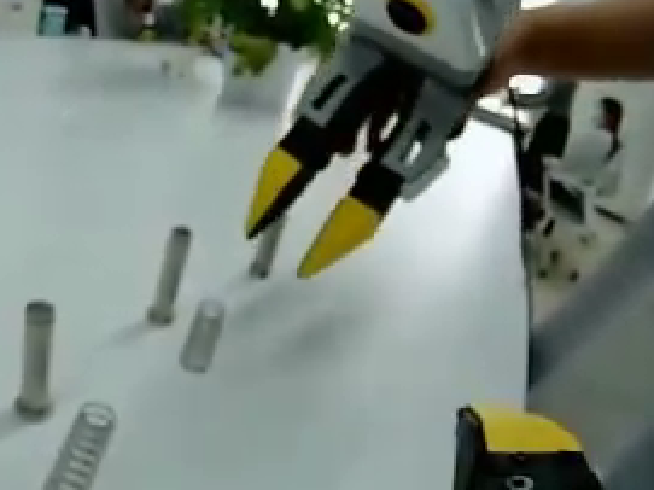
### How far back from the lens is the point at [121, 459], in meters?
approximately 0.187 meters

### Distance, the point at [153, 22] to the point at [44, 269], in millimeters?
approximately 1278 millimeters

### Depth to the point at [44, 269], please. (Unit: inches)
approximately 11.0 inches

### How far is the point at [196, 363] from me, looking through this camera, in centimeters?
approximately 25.8 centimeters

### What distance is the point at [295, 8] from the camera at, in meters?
approximately 0.818 meters

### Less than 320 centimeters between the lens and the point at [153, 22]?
yes

